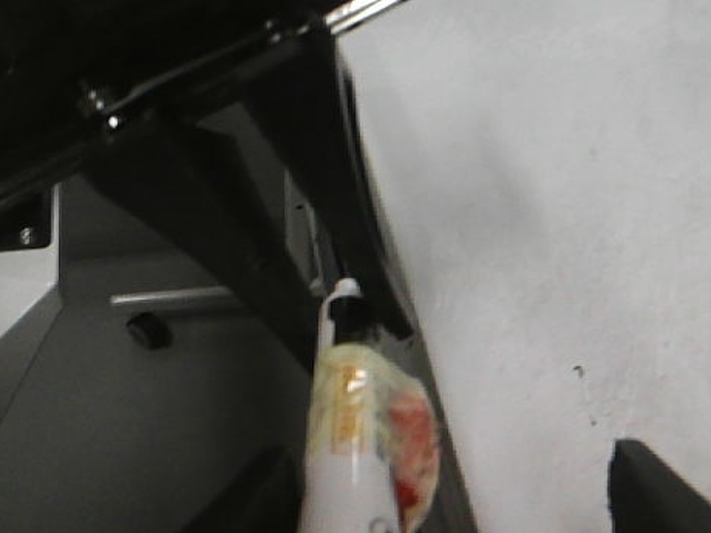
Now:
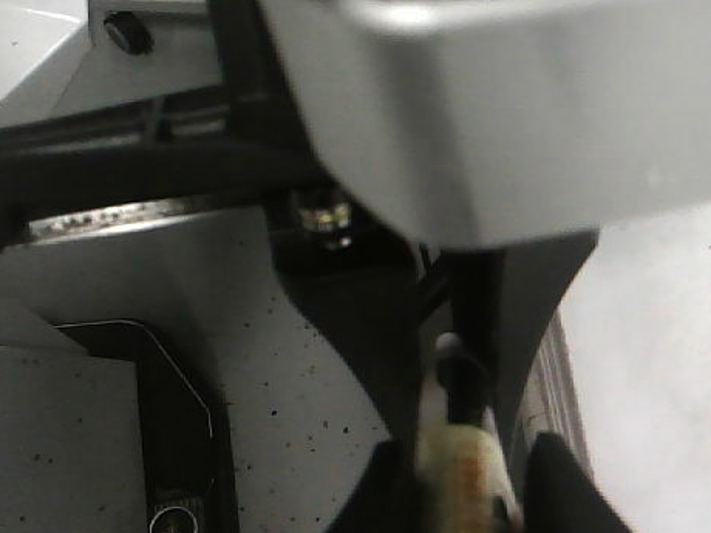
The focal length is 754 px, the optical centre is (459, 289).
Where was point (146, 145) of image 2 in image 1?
moved
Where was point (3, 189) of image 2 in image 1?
moved
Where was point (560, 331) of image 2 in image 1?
[460, 479]
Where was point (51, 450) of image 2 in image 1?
out of view
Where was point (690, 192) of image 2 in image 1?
moved
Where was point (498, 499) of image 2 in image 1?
on the gripper
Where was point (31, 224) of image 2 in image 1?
moved
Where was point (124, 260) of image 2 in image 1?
out of view
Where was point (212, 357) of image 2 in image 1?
out of view
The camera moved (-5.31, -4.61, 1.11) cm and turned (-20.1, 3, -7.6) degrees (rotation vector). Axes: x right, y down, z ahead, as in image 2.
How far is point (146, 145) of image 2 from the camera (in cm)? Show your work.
In image 1: it moved, so can't triangulate
Estimated depth ≈ 11.6 cm
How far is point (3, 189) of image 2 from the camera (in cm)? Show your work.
In image 1: it moved, so can't triangulate
Estimated depth ≈ 11.4 cm
